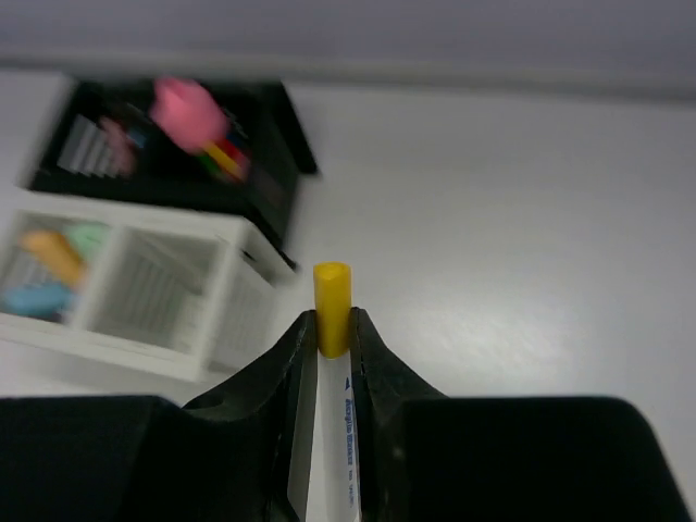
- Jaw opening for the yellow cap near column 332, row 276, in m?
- about 0.010 metres
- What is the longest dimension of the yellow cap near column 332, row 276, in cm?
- about 3.1 centimetres
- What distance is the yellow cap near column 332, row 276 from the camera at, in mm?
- about 131 millimetres
